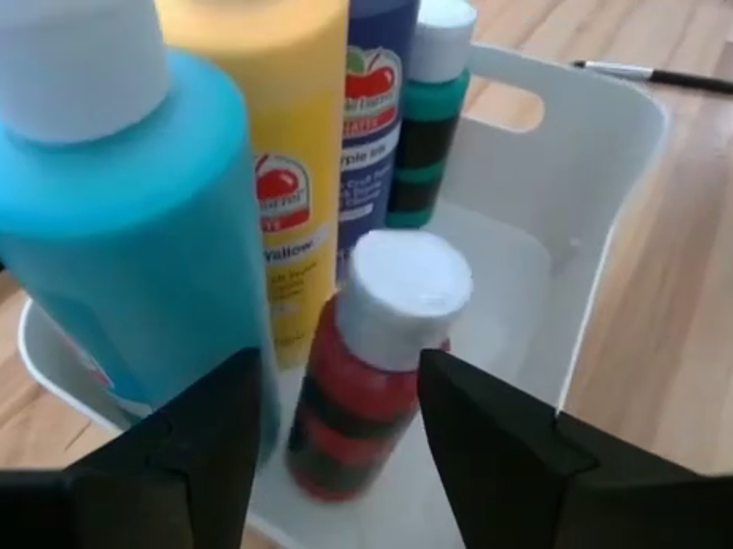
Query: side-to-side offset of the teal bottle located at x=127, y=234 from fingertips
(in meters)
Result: left: 0.034 m
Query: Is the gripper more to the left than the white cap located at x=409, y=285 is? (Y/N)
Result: Y
